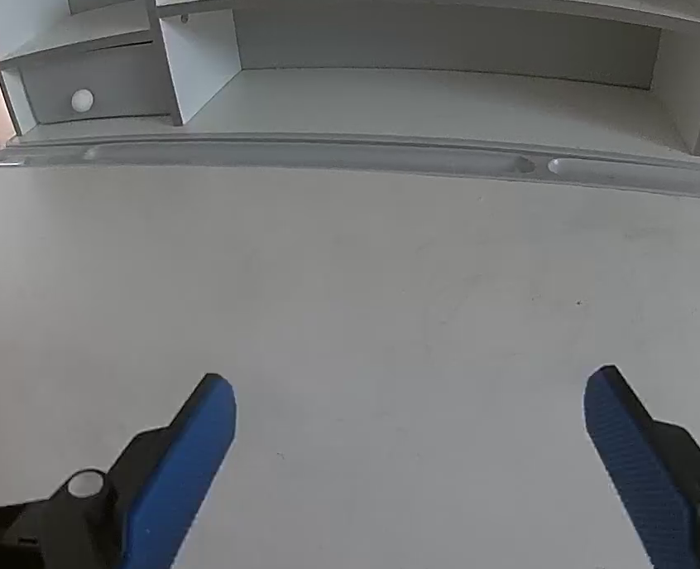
Q: dist the point at x=539, y=133 to the point at x=560, y=302?
A: 12.1 cm
B: 19.9 cm
A: B
Q: Could you estimate how far the point at x=562, y=162 is from the camera?
A: 66.4 cm
B: 36.5 cm
A: B
Q: Is the point at x=560, y=302 farther from the camera than the point at x=54, y=182?
A: Yes
B: No
A: B
Q: The point at x=599, y=428 vs the point at x=166, y=368: is the first one nearer the camera?
A: No
B: Yes
A: B
Q: the point at x=83, y=248 or the point at x=539, y=133 nearer to camera
A: the point at x=83, y=248
B: the point at x=539, y=133
A: A
